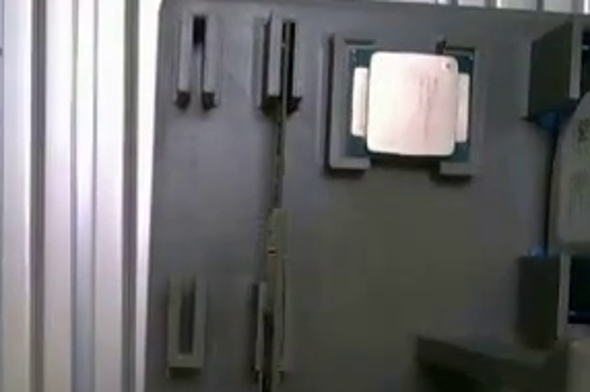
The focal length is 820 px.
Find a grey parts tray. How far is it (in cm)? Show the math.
Pixel: (405, 246)
Edge pixels: (152, 242), (517, 263)
Apparent size = sqrt((517 - 152)^2 + (263 - 242)^2) = 366 px
Physical size: about 16.0 cm
Distance = focal length * physical size / apparent size = 820 * 16.0 / 366 = 35.8 cm
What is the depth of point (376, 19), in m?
0.349
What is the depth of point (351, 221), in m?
0.351
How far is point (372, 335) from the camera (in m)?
0.354
